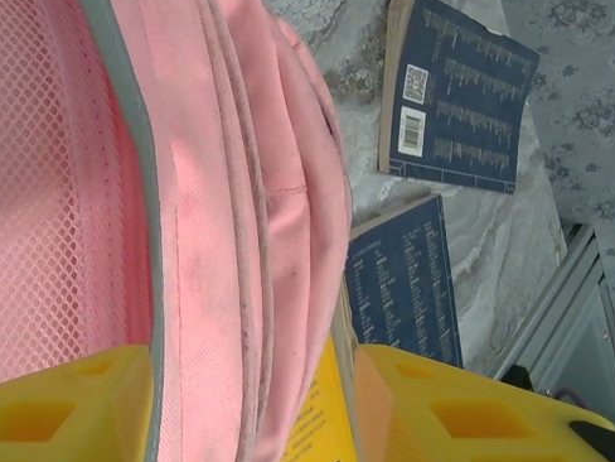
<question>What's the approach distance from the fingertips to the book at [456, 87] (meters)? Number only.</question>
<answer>0.320</answer>
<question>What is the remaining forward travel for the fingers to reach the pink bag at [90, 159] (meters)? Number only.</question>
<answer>0.044</answer>
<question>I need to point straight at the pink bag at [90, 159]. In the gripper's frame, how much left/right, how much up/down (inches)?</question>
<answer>1.6 left / 1.0 up</answer>
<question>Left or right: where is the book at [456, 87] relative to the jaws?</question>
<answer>right</answer>
